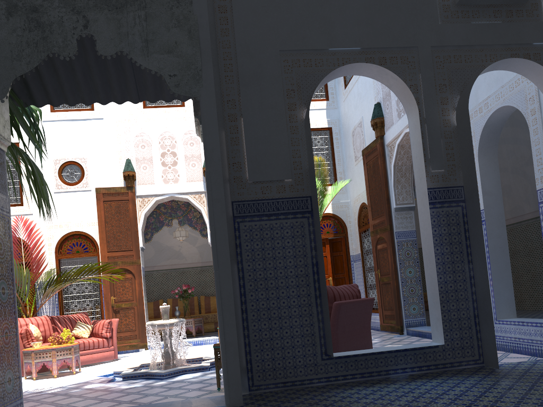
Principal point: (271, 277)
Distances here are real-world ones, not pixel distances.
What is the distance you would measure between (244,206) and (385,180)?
3586 mm

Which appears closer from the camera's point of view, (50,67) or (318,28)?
(318,28)

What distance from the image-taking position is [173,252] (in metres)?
9.47

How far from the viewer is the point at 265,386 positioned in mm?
2648

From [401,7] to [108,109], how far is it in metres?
5.54

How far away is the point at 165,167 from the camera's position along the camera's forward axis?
7256mm

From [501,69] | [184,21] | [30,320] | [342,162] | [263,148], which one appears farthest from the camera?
[342,162]

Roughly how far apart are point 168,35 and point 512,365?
2.66 m

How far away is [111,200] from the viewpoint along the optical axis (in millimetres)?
7040

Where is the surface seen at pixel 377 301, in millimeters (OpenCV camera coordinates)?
(1440, 331, 6290)

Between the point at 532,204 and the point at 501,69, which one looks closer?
the point at 501,69

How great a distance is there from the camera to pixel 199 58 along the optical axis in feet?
7.94

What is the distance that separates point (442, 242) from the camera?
2.83m

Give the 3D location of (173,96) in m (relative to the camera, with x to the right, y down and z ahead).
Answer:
(-0.72, -1.32, 3.40)

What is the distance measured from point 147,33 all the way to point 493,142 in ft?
9.61

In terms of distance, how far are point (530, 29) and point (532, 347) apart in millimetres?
2183

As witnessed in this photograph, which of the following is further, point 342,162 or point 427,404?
point 342,162

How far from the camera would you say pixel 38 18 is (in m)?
2.33

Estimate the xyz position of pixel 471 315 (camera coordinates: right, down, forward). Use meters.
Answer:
(1.22, 0.23, 2.82)

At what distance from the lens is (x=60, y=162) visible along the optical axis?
707 centimetres

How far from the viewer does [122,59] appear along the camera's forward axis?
3096mm

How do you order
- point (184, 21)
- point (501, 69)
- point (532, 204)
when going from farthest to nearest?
point (532, 204) > point (501, 69) > point (184, 21)

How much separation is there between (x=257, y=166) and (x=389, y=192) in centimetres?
352
